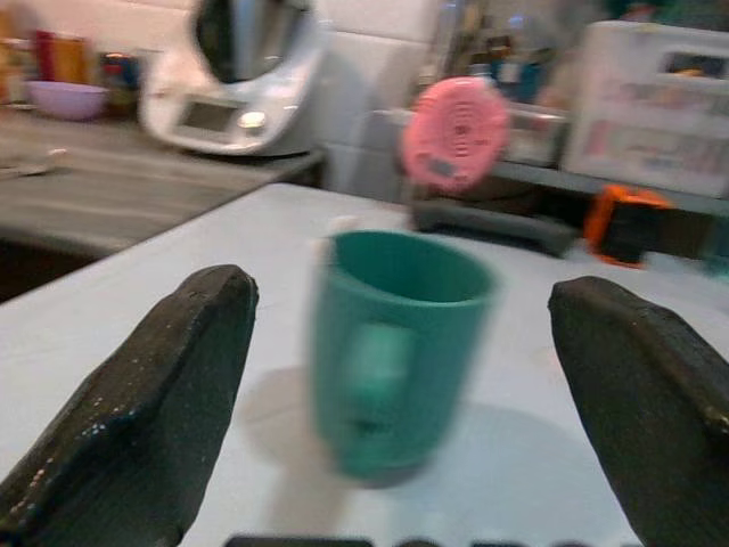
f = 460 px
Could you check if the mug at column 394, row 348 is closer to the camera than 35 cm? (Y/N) Y
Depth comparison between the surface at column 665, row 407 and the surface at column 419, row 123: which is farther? The surface at column 419, row 123
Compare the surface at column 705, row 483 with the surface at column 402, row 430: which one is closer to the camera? The surface at column 705, row 483
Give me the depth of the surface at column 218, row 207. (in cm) 56.4 cm
